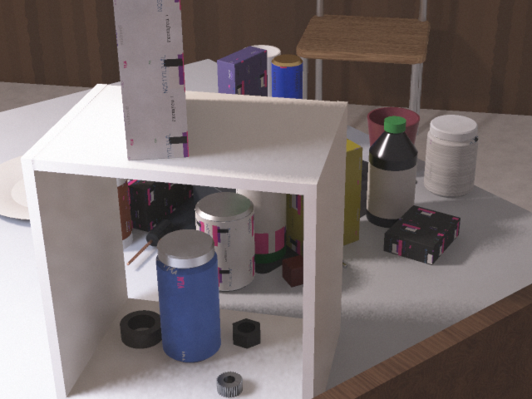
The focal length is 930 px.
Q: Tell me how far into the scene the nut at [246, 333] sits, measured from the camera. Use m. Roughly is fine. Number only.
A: 1.1
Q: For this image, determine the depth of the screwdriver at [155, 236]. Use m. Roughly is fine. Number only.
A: 1.3
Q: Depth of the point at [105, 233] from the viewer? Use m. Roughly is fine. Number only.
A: 1.1
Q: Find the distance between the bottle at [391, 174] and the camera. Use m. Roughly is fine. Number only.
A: 1.3
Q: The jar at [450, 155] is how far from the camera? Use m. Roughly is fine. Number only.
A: 1.4
